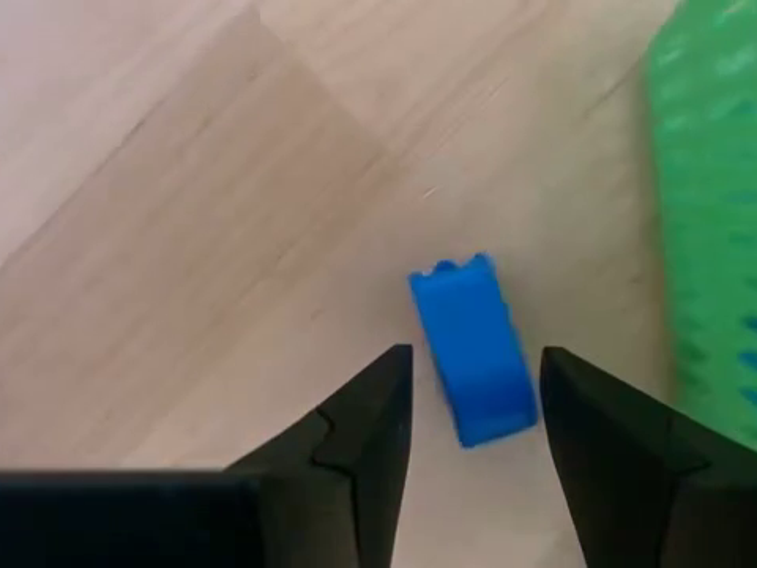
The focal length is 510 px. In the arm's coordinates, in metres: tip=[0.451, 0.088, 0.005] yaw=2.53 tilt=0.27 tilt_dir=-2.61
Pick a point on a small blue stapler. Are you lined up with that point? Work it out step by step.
Small blue stapler: pixel (473, 354)
Going straight down, the gripper lands at: (484, 372)
Offset right in the picture ≈ -0.003 m
Offset up in the picture ≈ 0.006 m
Picture right, in the arm's axes = (cos(yaw), sin(yaw)) = (cos(2.53), sin(2.53)) = (-0.819, 0.574)
Picture up, in the arm's axes = (-sin(yaw), cos(yaw)) = (-0.574, -0.819)
Move = offset right × picture right + offset up × picture up = -0.003 × (-0.819, 0.574) + 0.006 × (-0.574, -0.819) = (-0.001, -0.007) m
New position = tip + move = (0.451, 0.088) + (-0.001, -0.007) = (0.450, 0.081) m
Length of the move = √((-0.001)² + (-0.007)²) = 0.007 m
Lined up (within 0.02 m)? 0.007 < 0.02, so yes
